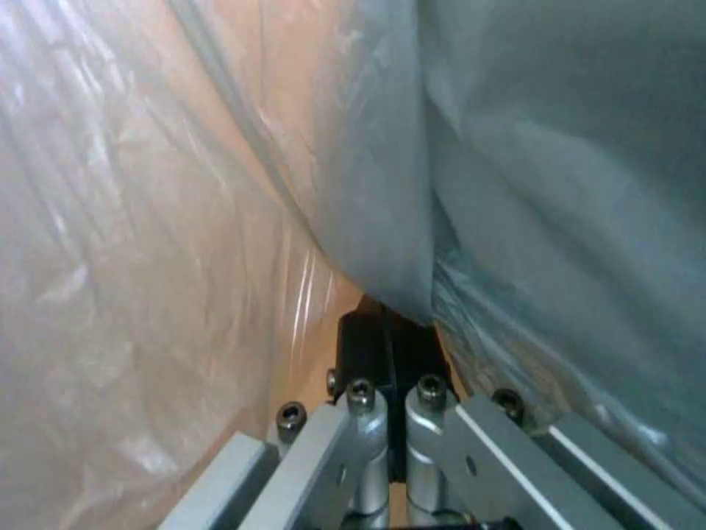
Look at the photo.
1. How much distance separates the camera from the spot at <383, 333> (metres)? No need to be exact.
0.12m, roughly.
